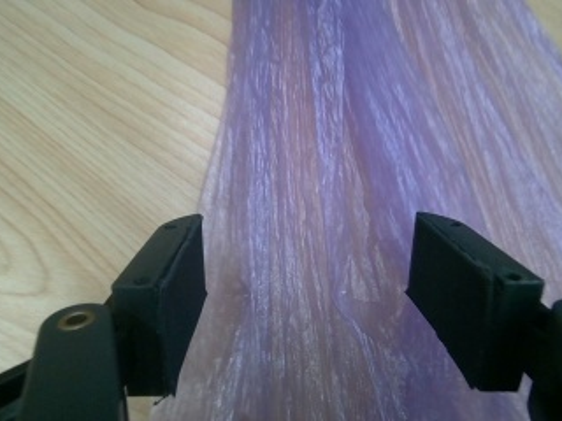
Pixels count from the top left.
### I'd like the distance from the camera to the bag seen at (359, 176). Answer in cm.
14.3 cm from the camera.

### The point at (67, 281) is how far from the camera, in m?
Estimated at 0.111 m.

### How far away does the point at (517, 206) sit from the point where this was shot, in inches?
It's roughly 5.9 in from the lens.

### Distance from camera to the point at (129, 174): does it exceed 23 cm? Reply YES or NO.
NO.

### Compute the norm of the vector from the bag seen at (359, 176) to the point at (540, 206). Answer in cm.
Estimated: 7.5 cm.

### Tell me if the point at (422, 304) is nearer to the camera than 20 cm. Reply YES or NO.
YES.

